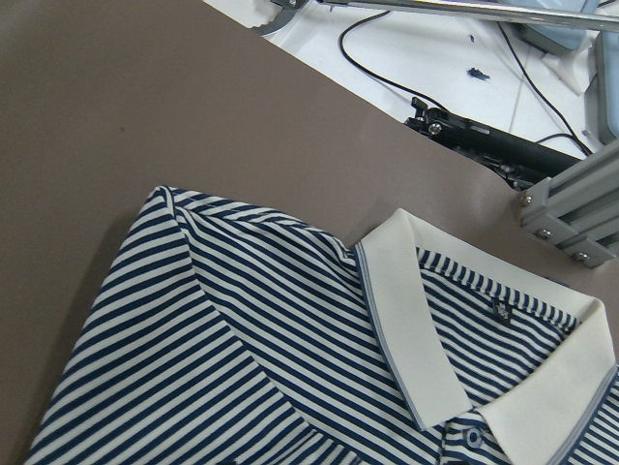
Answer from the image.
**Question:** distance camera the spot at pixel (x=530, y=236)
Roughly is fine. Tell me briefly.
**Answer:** Close to 31 centimeters.

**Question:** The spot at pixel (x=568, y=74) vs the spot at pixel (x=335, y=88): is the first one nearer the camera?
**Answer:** no

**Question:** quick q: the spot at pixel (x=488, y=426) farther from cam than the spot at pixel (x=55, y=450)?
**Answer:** yes

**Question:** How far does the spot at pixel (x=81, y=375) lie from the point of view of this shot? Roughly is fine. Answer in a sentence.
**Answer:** It's 19 centimeters away.

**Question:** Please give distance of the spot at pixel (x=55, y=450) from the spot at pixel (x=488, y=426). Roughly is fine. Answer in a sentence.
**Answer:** It's about 21 centimeters.

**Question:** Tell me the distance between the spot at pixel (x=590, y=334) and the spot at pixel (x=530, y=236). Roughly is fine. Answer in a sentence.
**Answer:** My estimate is 7 centimeters.

